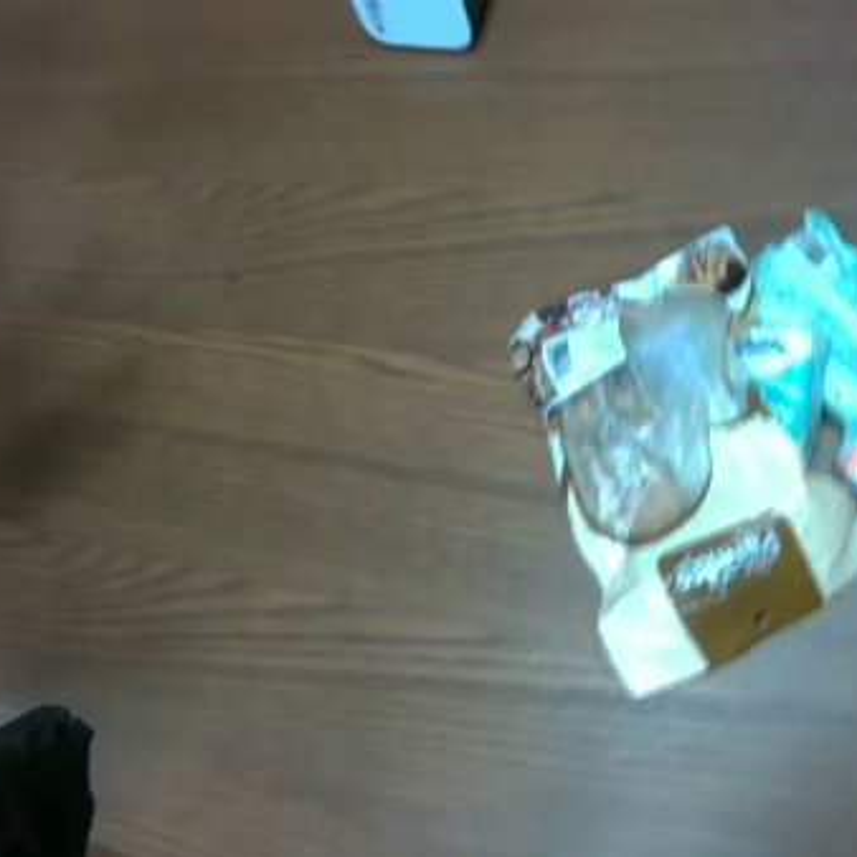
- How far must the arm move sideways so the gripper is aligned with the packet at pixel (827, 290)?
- Right by 16.4cm.
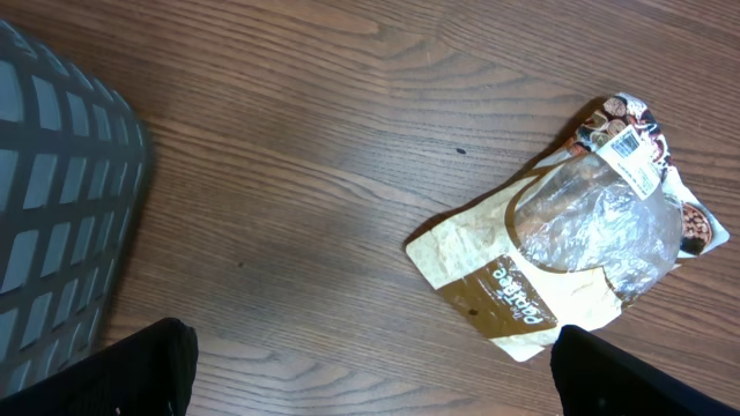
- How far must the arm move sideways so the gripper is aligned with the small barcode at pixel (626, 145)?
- Right by 19.7cm.
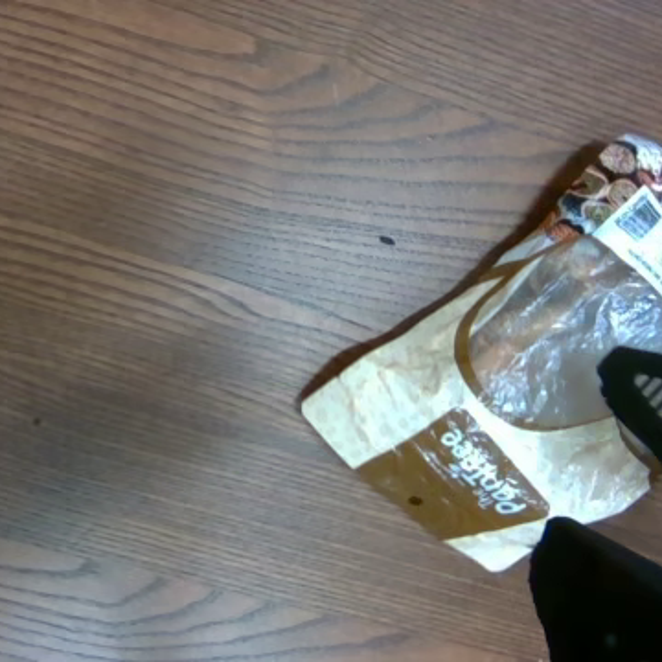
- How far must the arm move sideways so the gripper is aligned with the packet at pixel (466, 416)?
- Right by 10.5cm.
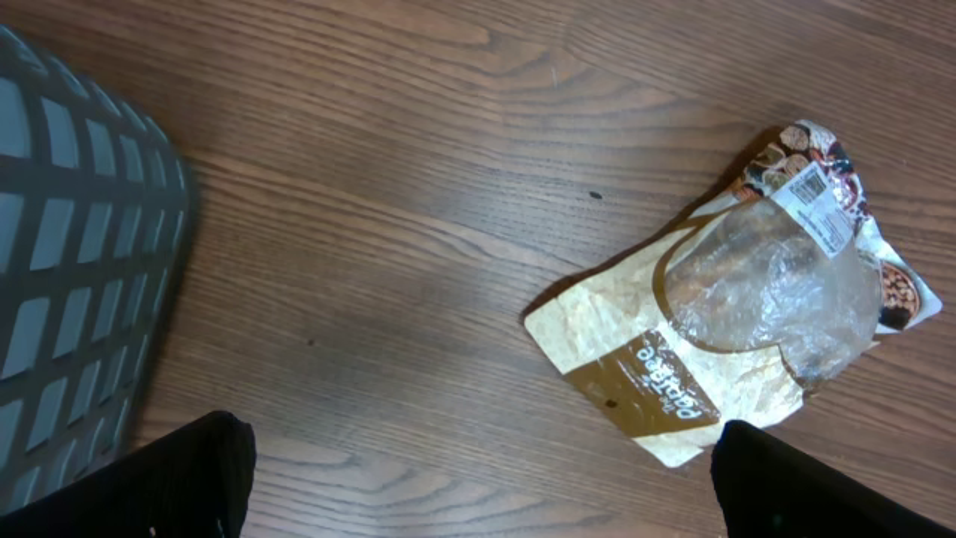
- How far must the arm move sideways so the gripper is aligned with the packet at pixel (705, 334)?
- Right by 13.1cm.
